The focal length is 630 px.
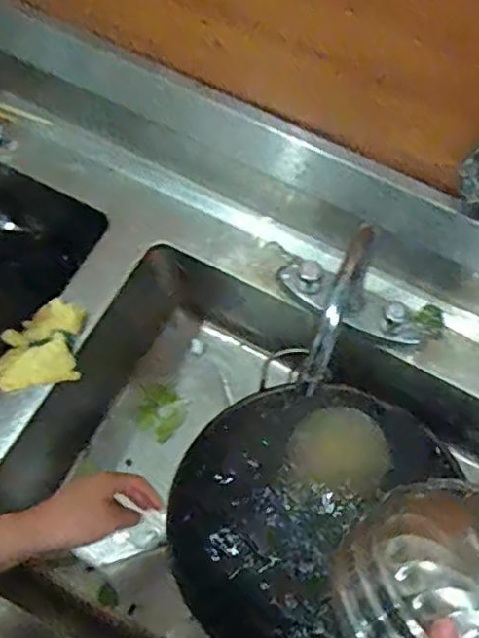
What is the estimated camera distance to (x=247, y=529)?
2.309 feet

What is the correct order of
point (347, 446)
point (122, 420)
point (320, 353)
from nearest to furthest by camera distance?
point (320, 353) → point (347, 446) → point (122, 420)

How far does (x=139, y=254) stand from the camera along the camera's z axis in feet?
2.384

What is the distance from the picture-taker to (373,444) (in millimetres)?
735

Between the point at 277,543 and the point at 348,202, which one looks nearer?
the point at 277,543

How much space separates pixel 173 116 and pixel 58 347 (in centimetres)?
29.1

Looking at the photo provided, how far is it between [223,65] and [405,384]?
49.2 centimetres

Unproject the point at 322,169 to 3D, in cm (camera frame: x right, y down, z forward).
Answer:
(10.1, -17.4, 76.1)

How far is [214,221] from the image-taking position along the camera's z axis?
72.5cm

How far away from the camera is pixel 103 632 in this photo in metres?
0.725

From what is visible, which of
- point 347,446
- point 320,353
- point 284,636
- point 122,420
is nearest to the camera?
point 320,353

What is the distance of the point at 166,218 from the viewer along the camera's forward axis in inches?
28.92

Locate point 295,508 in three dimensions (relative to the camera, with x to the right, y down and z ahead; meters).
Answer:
(0.066, 0.223, 0.713)

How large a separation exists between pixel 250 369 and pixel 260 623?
0.334 m

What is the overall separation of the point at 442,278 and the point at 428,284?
16mm

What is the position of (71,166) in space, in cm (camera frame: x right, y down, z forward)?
(-19.5, -17.5, 78.4)

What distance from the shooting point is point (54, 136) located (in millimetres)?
792

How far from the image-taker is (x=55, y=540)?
1.660 ft

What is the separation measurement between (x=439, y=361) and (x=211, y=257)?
0.277 metres

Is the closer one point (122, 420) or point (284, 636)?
point (284, 636)

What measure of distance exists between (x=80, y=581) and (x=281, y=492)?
0.272 metres

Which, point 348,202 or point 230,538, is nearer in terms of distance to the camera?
point 230,538

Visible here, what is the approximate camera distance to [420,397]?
2.895 ft
